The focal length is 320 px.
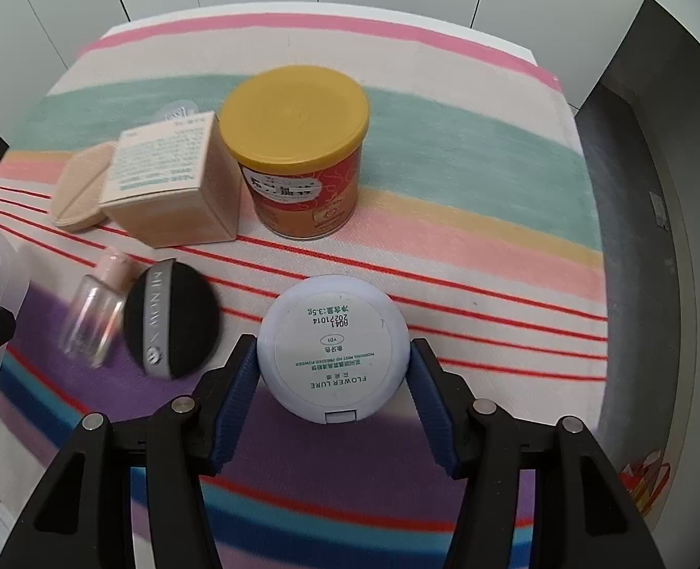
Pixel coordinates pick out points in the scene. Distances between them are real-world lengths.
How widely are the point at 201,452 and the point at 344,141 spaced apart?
0.341 ft

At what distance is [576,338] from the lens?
0.15 m

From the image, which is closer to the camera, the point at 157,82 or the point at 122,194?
the point at 122,194

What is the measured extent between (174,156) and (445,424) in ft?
0.45

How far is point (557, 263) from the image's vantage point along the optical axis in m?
0.16

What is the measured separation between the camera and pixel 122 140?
11.1 centimetres

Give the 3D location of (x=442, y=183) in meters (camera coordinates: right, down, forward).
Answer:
(0.053, -0.056, 0.171)

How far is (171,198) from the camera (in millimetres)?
111

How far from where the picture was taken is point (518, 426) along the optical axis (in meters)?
0.07

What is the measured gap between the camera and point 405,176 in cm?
17.1

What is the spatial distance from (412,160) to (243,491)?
0.646ft

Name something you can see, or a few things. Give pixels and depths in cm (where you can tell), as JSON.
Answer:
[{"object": "black puff", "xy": [176, 317], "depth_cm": 12.7}, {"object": "clear bottle", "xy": [93, 310]}, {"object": "beige box", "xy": [173, 182], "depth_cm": 10.7}, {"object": "red can", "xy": [300, 152], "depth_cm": 10.1}, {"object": "round white compact", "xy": [333, 346], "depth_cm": 11.1}]

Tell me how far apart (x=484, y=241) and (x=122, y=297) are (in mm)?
190

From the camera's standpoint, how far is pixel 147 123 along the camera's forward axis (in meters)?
0.18

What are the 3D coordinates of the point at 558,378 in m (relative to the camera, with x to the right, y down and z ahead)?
(0.113, 0.052, 0.141)

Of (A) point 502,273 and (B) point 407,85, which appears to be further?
(B) point 407,85

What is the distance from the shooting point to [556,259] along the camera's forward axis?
161mm

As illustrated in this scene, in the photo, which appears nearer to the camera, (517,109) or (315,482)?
(315,482)
